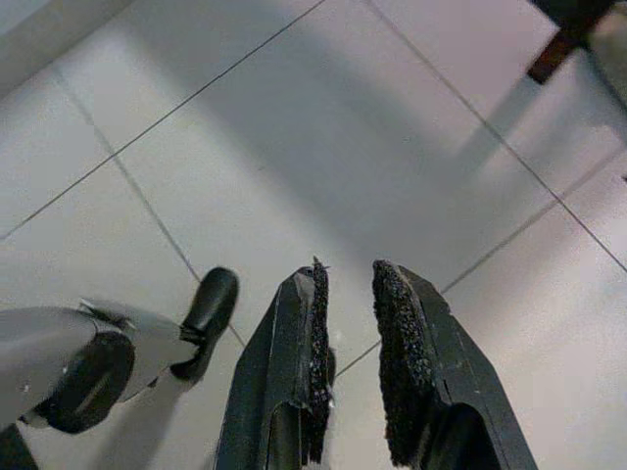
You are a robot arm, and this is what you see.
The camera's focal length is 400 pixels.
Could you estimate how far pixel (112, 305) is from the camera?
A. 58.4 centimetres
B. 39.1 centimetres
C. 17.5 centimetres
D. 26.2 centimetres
B
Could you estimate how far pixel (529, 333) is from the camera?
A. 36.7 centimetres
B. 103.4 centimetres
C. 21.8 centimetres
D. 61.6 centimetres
D
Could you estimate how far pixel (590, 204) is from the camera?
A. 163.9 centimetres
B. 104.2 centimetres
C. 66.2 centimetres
C
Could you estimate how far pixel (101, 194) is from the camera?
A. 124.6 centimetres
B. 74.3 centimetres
B
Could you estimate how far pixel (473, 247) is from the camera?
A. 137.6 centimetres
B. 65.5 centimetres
B
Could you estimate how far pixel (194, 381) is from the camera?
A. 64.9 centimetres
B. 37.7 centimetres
A
